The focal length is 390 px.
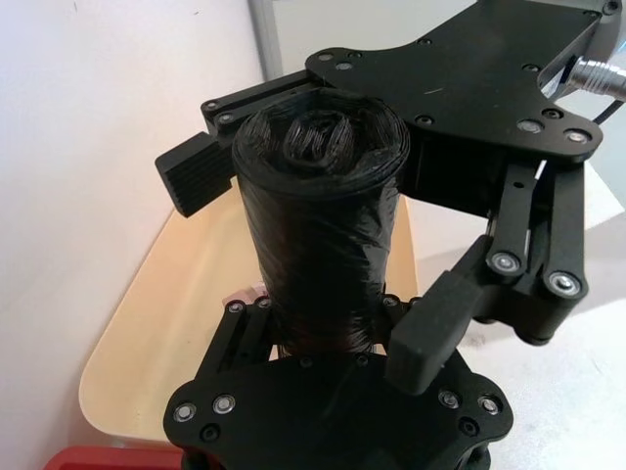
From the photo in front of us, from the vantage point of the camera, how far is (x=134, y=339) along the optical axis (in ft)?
1.051

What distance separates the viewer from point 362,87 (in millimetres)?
109

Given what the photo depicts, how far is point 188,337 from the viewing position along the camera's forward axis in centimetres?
35.7

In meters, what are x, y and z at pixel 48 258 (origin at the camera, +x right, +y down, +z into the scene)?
(-0.189, 0.016, 0.273)

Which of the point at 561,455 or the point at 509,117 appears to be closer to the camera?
the point at 509,117

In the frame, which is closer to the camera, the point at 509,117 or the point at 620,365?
the point at 509,117

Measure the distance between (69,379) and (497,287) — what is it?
326 mm

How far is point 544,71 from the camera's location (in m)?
0.109

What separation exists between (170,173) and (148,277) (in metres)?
0.298

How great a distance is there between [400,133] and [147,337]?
1.024 feet

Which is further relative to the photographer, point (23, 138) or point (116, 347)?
point (116, 347)

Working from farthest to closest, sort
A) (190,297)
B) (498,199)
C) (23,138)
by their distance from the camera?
(190,297) → (23,138) → (498,199)

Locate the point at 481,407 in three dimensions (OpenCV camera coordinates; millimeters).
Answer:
(44, 45, 99)

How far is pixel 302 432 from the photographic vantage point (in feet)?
0.303

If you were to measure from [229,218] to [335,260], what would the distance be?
42.9 centimetres

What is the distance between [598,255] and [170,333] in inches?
17.75

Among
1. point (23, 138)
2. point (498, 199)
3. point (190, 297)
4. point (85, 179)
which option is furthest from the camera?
point (190, 297)

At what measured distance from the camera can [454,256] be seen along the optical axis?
1.402 feet

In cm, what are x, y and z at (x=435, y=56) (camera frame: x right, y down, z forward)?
(3.8, -5.5, 11.7)

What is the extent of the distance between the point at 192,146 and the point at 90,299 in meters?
0.273

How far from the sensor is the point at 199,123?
0.484 meters

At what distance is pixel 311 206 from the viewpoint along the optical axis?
87 millimetres

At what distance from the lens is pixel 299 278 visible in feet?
0.352
